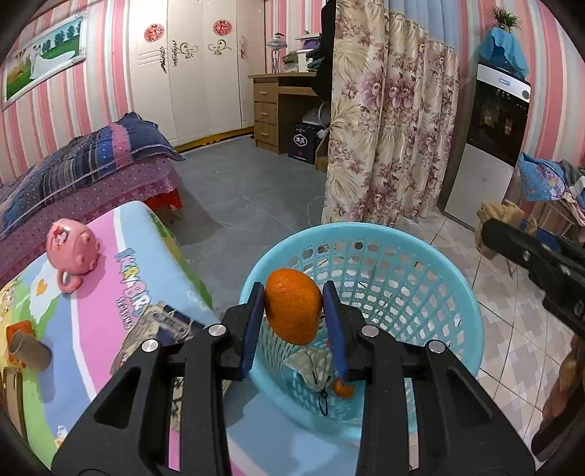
**quick check: the spot at 121,234 or the spot at 324,108 closer to cam? Answer in a sentence.**
Depth-wise, of the spot at 121,234 and the spot at 324,108, the nearer is the spot at 121,234.

**What depth would a depth sensor at the camera report for the spot at 415,95? A rough figure will do. Answer in a sentence.**
The camera is separated from the spot at 415,95 by 60 centimetres.

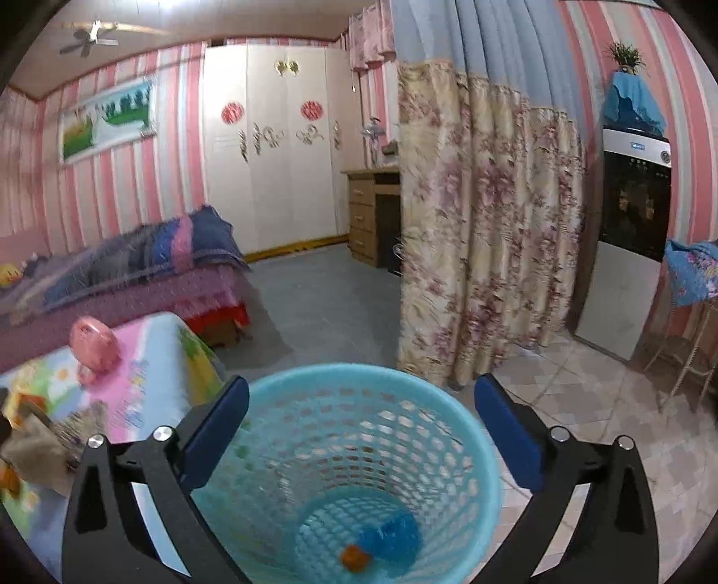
**quick check: the spot at 142,347 or the spot at 310,337 closer to cam? Answer in a sentence.**
Depth-wise, of the spot at 142,347 and the spot at 310,337, the nearer is the spot at 142,347.

**What depth would a depth sensor at the camera report for the spot at 374,332? A rough figure will do. Answer in a sentence.**
The camera is separated from the spot at 374,332 by 128 centimetres.

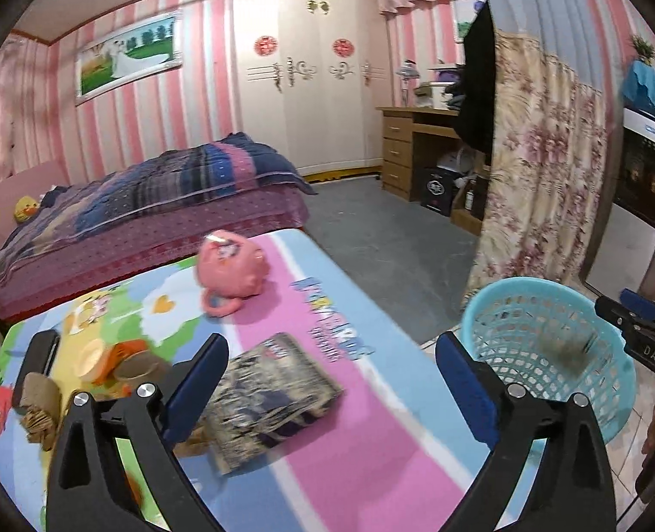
**quick check: the spot at 542,287 or the spot at 293,103 closer to cam? Answer in a sentence.**
Depth-wise, of the spot at 542,287 and the spot at 293,103, the nearer is the spot at 542,287.

**What depth would a depth sensor at the camera report for the spot at 193,138? A rough figure will do. Answer in a sentence.**
The camera is separated from the spot at 193,138 by 232 centimetres.

